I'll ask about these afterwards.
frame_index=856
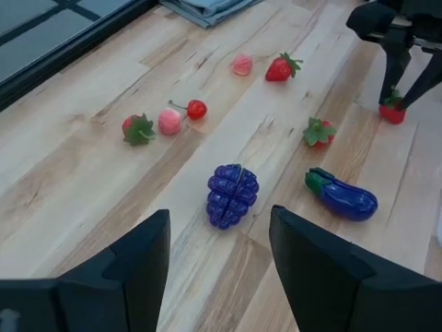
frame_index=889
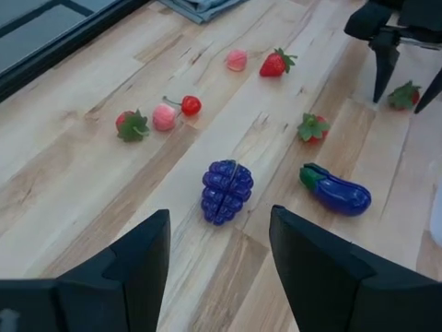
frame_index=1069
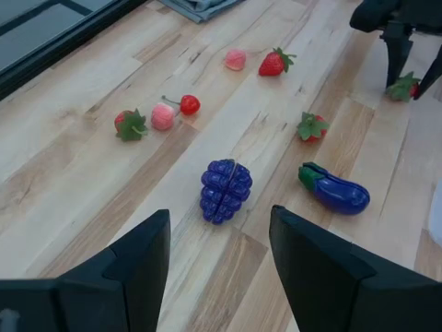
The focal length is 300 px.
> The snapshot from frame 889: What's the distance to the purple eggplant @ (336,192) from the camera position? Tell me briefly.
11.9 inches or so.
